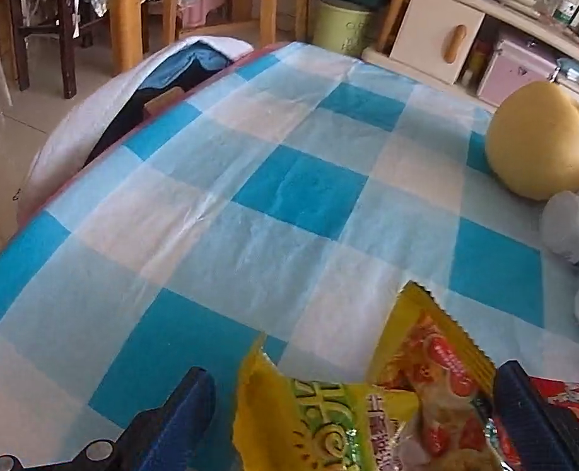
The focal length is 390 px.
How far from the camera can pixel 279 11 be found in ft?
4.852

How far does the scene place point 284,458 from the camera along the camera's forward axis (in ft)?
0.287

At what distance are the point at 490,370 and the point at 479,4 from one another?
1.251 meters

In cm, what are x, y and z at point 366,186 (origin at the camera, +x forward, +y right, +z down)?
(20.9, 4.2, -2.7)

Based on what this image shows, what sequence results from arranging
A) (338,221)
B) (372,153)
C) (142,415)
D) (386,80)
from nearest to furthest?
(142,415), (338,221), (372,153), (386,80)

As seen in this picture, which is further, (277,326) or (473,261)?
(473,261)

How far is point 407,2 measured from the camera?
42.83 inches

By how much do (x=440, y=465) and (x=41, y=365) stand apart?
0.145 meters

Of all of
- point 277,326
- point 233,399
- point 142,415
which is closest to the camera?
point 142,415

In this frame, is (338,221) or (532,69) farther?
(532,69)

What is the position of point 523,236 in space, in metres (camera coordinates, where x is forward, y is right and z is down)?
(0.199, 0.137, -0.001)

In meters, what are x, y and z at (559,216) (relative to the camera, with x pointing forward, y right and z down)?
(0.185, 0.156, -0.014)

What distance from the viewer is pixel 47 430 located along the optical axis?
0.105 meters

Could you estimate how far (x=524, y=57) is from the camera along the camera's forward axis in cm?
96.5

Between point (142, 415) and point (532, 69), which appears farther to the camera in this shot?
point (532, 69)

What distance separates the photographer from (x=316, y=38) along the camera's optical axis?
4.543ft

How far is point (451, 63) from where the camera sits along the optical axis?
3.696 ft

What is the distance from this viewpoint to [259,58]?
0.305 m

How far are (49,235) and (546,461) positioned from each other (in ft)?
0.663

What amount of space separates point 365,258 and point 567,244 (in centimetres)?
12.2

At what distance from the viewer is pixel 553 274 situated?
181 mm

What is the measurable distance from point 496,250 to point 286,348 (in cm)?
12.7

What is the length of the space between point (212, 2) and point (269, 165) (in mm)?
1665
